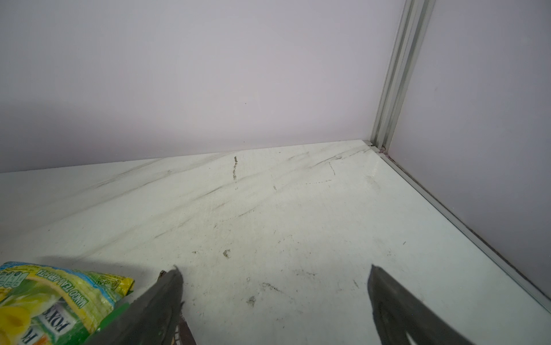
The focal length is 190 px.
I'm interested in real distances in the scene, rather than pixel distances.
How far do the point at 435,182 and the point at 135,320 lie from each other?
0.432 meters

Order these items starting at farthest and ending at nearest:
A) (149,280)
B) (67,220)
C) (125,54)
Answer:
1. (125,54)
2. (67,220)
3. (149,280)

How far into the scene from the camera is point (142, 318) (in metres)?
0.068

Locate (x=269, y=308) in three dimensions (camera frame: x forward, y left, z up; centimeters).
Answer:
(17.4, 0.2, -11.9)

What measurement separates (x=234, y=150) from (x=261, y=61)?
0.174 m

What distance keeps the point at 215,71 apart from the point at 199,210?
23.0 centimetres

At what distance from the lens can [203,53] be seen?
0.331 m

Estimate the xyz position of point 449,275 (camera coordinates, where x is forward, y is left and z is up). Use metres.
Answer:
(0.194, -0.179, -0.102)

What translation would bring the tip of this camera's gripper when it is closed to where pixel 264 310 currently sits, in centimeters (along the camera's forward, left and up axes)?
(7.8, 0.6, -7.0)

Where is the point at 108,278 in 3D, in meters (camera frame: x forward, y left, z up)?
(0.172, 0.145, -0.093)

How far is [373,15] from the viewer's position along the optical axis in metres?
0.336

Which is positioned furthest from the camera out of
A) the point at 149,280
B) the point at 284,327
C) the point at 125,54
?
the point at 125,54

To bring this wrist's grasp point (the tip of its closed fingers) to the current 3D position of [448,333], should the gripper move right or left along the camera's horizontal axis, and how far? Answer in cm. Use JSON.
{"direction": "right", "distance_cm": 5.3}

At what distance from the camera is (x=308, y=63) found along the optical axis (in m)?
0.361

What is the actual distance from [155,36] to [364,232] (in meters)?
0.411

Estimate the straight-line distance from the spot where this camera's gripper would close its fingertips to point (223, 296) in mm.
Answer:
117

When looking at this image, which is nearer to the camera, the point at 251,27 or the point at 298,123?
the point at 251,27

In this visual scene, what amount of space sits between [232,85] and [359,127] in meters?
0.292

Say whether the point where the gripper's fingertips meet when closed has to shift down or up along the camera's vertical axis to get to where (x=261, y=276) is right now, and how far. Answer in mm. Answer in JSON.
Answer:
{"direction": "down", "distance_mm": 53}

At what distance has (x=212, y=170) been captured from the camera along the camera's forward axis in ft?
1.134

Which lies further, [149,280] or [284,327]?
[149,280]

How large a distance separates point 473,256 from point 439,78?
25.7 centimetres

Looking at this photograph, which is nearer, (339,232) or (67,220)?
(339,232)

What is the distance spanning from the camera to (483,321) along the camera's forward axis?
163 millimetres

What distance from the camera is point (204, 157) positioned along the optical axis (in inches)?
15.01

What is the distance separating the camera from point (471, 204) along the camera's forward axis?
286mm

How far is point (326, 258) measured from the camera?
211 mm
